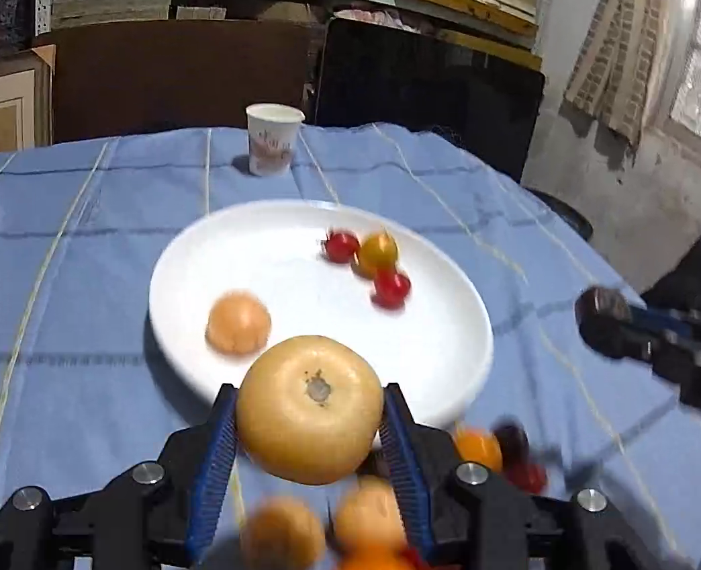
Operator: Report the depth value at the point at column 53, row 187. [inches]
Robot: Somewhere near 15.8 in.
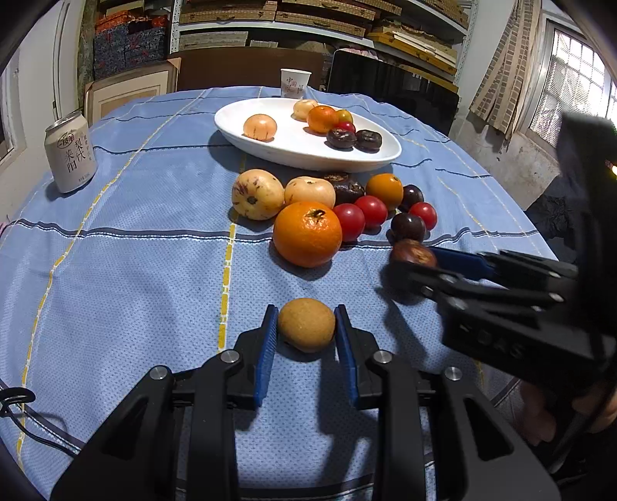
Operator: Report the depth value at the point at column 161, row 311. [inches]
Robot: Somewhere near 4.8 in.
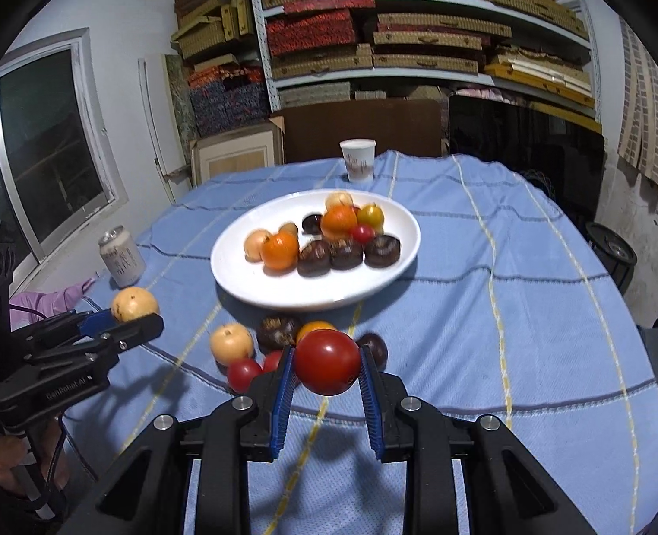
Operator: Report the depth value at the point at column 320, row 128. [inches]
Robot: Somewhere near 50.0 in.
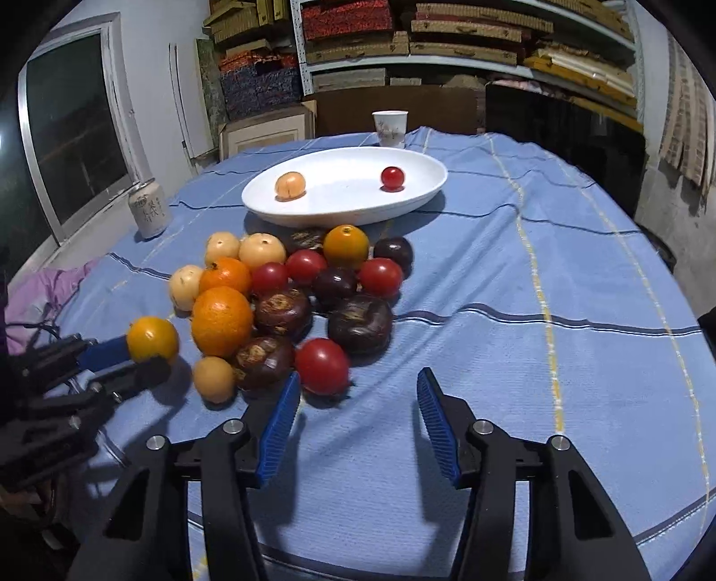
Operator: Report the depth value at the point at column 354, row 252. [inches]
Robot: Somewhere near 8.1 in.
